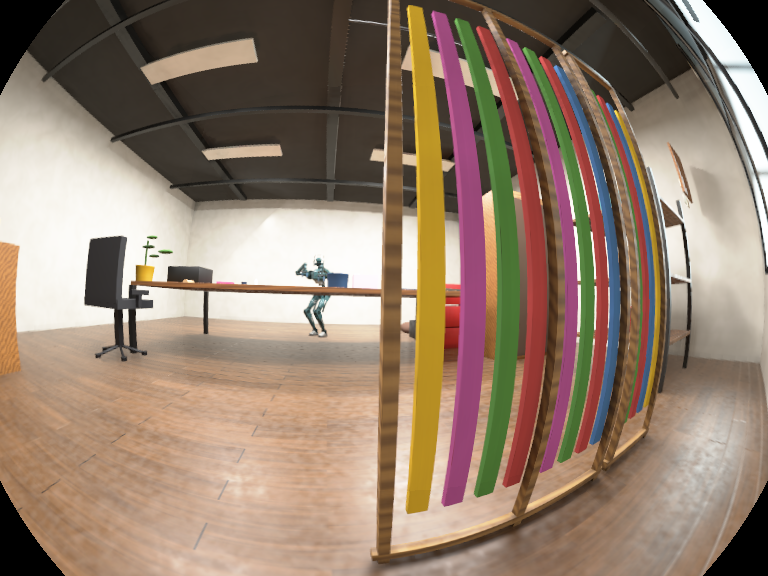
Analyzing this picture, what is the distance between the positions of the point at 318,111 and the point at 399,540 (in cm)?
421.6

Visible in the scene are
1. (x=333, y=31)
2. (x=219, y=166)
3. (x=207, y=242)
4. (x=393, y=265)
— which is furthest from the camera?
(x=207, y=242)

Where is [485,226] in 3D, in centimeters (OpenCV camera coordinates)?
(127.8, -77.4, 302.8)

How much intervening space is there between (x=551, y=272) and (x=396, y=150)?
0.43 m

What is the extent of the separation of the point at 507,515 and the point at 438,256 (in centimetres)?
75.5

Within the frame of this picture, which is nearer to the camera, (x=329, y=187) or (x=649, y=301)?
(x=649, y=301)

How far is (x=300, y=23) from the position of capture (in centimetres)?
164.3

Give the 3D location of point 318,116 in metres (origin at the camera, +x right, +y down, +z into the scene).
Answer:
(-1.061, -2.778, 3.467)

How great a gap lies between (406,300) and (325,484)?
693.1 cm

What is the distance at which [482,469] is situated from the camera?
1.547ft

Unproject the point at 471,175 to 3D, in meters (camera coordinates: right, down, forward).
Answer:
(0.184, -0.237, 0.489)

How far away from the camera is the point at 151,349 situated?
6.914 feet

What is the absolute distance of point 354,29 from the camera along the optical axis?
1.82 metres

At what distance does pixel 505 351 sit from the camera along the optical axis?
0.48 meters

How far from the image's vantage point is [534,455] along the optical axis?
0.48 metres

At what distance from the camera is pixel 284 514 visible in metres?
0.53

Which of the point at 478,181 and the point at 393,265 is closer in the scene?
the point at 393,265

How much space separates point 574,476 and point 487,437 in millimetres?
638

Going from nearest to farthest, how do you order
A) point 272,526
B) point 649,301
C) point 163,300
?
1. point 272,526
2. point 649,301
3. point 163,300

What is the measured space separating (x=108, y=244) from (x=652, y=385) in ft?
13.10

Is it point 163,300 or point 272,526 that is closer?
point 272,526

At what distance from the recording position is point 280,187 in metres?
6.16

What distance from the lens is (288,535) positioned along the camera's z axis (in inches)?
17.65
